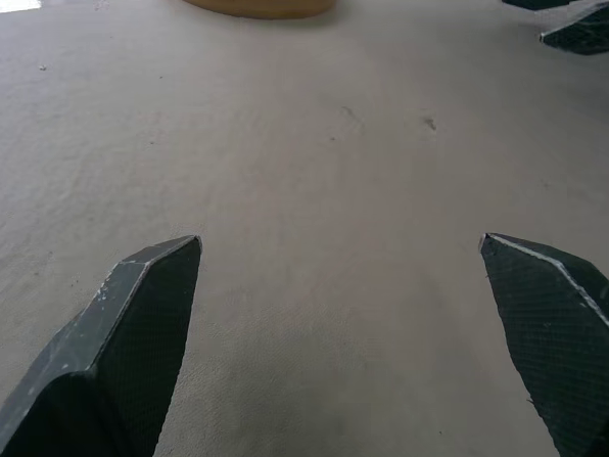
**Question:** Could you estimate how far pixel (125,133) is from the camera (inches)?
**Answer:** About 6.9 in.

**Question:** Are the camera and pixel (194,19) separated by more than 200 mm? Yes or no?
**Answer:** Yes.

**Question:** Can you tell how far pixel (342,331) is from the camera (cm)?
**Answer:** About 13.0 cm.

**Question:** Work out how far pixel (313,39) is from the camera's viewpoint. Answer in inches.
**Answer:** About 10.2 in.

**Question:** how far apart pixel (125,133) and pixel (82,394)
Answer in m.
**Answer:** About 0.142 m.

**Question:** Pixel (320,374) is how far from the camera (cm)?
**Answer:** About 12.0 cm.

